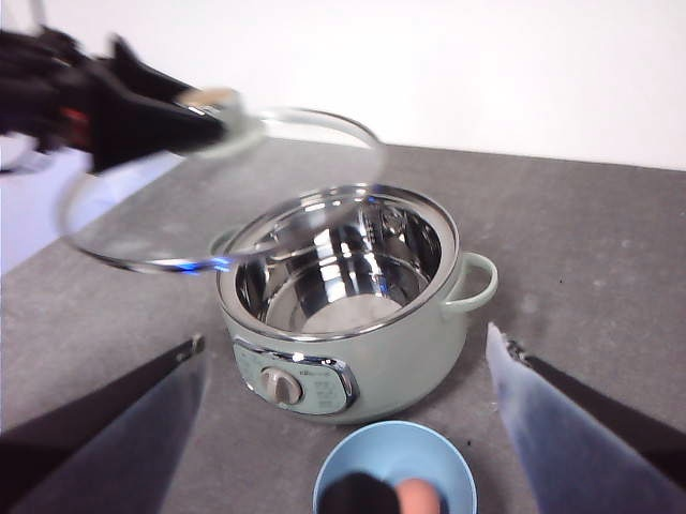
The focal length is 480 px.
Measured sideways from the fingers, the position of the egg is 0.050 m right.
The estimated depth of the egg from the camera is 0.368 m.
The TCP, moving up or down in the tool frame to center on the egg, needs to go 0.233 m down.
